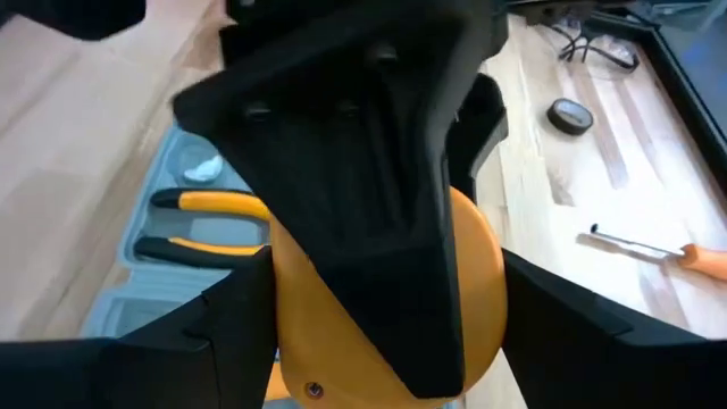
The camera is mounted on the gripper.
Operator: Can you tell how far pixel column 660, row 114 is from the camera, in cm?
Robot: about 43.7 cm
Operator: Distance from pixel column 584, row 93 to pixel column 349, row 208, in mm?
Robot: about 463 mm
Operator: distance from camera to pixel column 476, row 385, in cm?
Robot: about 23.5 cm
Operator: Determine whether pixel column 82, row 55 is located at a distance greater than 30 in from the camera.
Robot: no
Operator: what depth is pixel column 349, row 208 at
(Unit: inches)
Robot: about 3.0 in
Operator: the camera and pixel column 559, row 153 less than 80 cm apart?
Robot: yes
